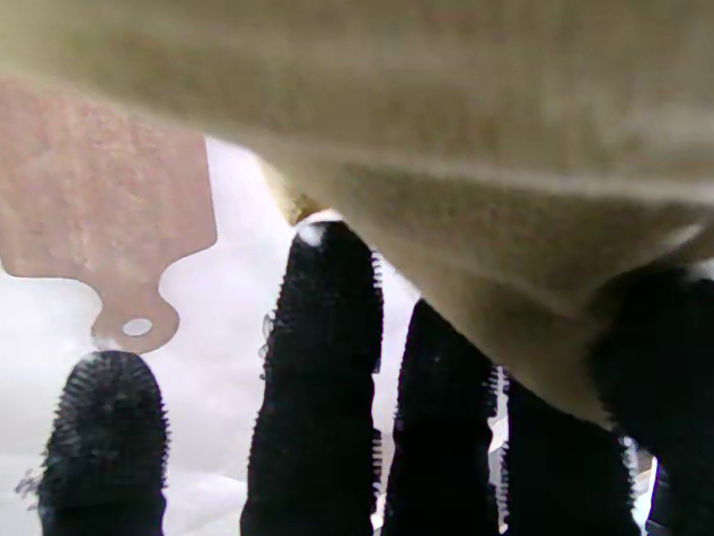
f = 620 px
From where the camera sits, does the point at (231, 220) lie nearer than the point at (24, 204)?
No.

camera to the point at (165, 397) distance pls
From the viewpoint of this photo, the point at (165, 397) is 20.0 inches away.

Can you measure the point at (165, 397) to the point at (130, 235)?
A string stretched from the point at (165, 397) to the point at (130, 235) would measure 5.2 inches.

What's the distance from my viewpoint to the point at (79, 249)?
The depth of the point at (79, 249) is 18.2 inches.

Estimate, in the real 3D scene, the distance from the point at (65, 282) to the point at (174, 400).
Measured point to point, the point at (65, 282) and the point at (174, 400) are 4.9 inches apart.

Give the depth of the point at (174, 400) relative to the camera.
Relative to the camera, the point at (174, 400) sits at a depth of 20.1 inches.

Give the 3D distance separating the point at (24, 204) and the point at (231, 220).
The point at (24, 204) and the point at (231, 220) are 6.0 inches apart.

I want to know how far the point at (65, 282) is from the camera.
Along the camera's viewing axis, the point at (65, 282) is 17.8 inches out.

